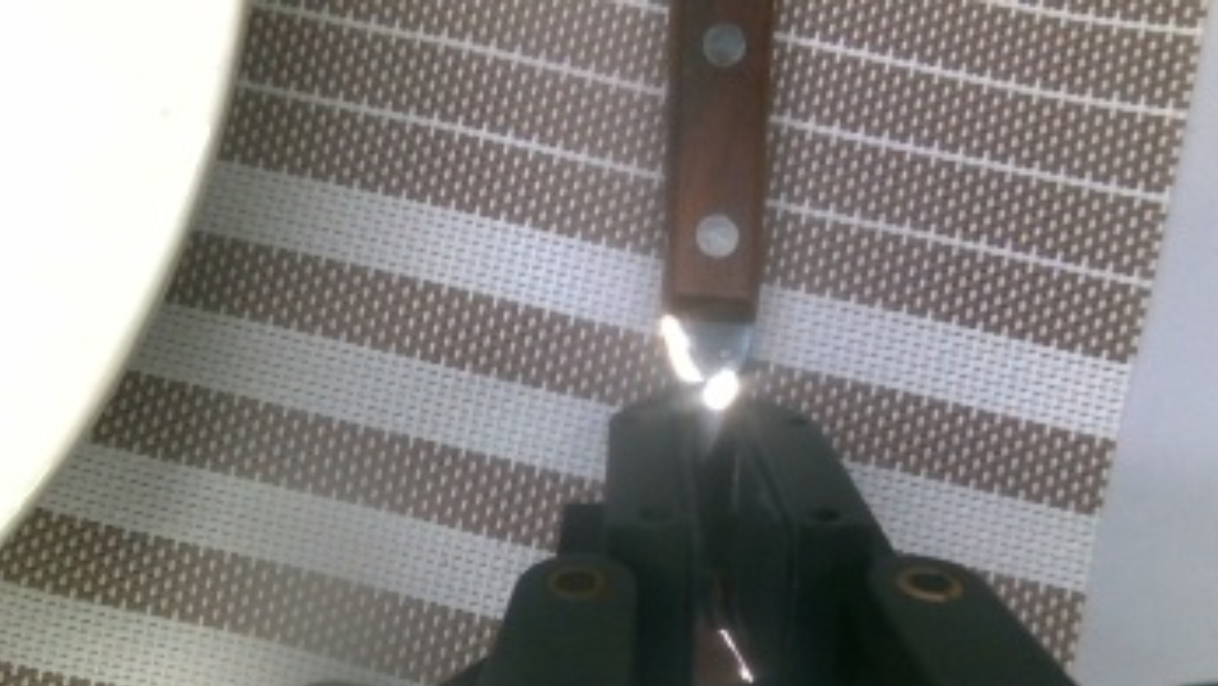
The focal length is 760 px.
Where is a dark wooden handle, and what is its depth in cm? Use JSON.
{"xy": [726, 225], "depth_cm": 9.0}
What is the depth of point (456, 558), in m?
0.11
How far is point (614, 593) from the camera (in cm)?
6.6
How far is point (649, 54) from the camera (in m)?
0.11
